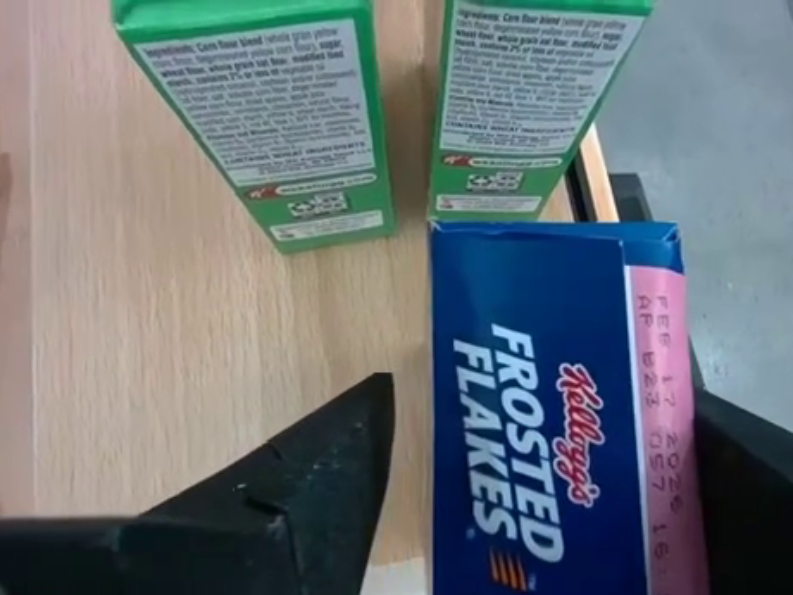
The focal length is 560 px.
**Question:** Right or left: which direction should I push the green box near (259, 66) to close its gap with the photo's centre line?
**Answer:** right

**Question:** Suppose the image is mirrored across its vertical midline. Is the green box near (259, 66) then left or right of centre?
**Answer:** right

**Question:** Turning the picture 90 degrees clockwise into portrait, which half would hold the blue cereal box near (569, 540), the top or bottom?
**Answer:** bottom

**Question:** After turning this image 90 degrees to the right, is the blue cereal box near (569, 540) in the top or bottom half?
**Answer:** bottom

